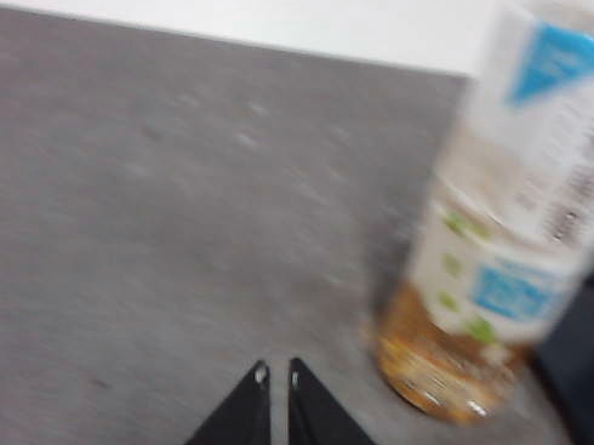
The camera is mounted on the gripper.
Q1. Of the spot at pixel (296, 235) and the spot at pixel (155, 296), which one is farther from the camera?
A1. the spot at pixel (296, 235)

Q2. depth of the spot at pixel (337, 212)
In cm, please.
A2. 40.5 cm

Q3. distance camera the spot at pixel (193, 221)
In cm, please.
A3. 36.1 cm

